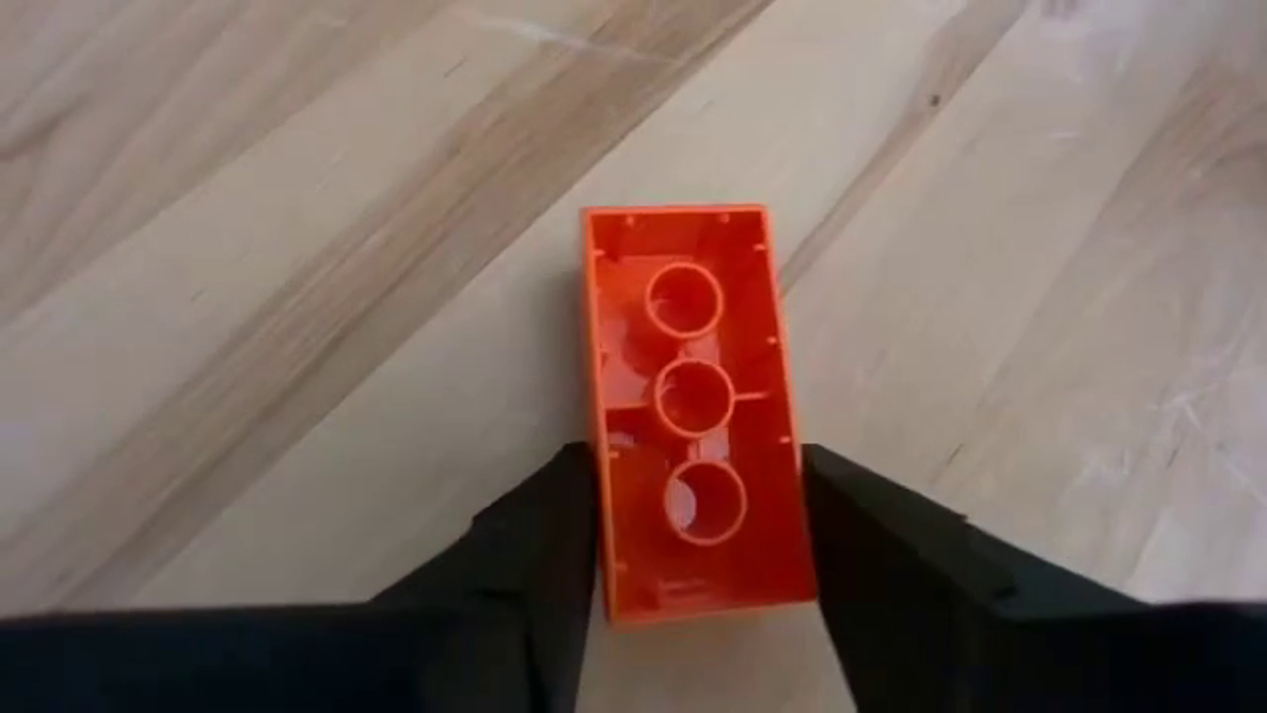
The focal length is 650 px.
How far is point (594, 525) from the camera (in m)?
0.10
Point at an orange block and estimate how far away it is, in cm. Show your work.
Location: (705, 533)
Edge pixels: (678, 209), (712, 612)
Size in pixels = √((712 - 678)² + (612 - 209)²) = 404 px
True size ≈ 6.4 cm
Depth = focal length · true size / size in pixels = 650 · 6.4 / 404 = 10.3 cm
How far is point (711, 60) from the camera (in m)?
0.14
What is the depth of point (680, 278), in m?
0.11
